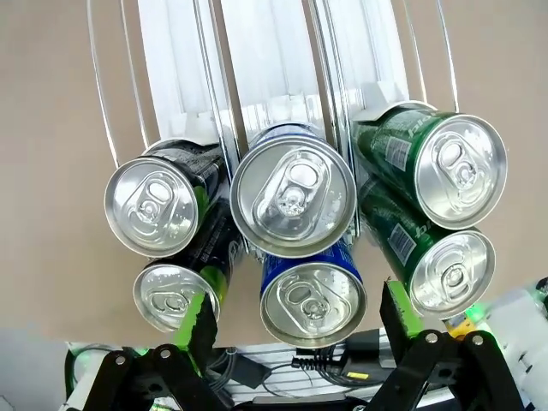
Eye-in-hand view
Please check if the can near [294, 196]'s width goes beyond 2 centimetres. Yes.
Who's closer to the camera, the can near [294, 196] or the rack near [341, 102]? The can.
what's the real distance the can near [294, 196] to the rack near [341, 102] 15.0 centimetres.
